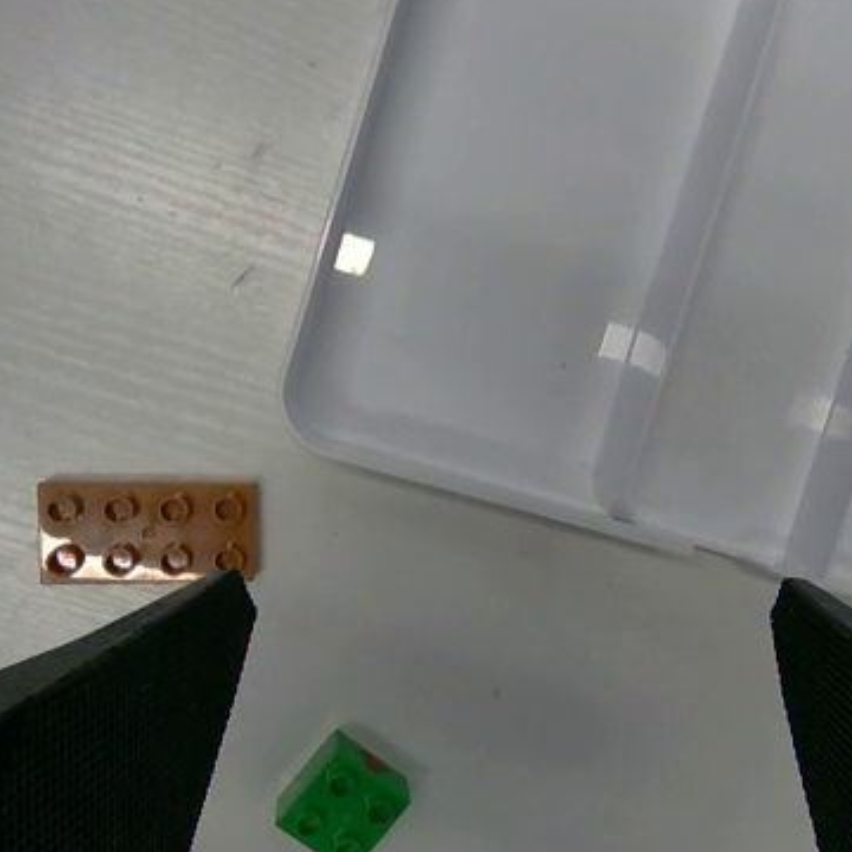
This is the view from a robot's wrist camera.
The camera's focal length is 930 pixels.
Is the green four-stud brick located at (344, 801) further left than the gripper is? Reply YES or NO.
YES

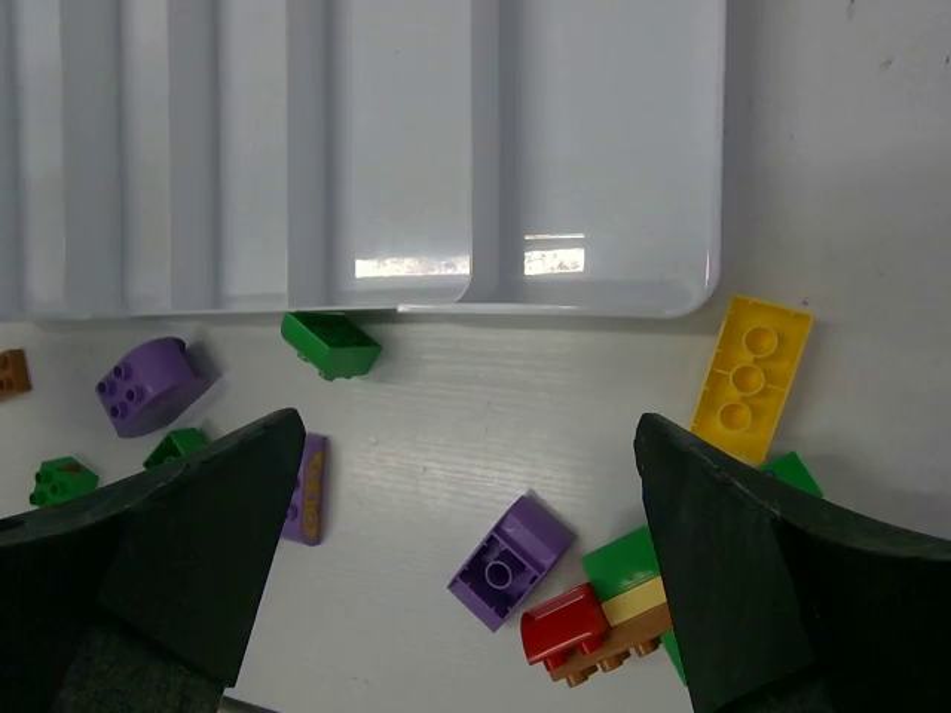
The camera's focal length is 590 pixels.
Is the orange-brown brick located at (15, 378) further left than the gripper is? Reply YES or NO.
YES

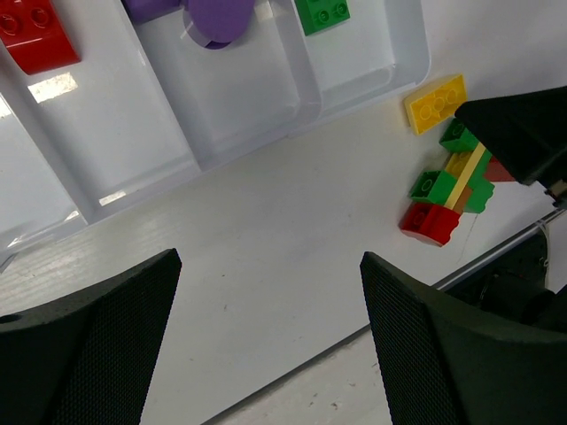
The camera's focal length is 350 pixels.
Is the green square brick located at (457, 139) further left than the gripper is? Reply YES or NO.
NO

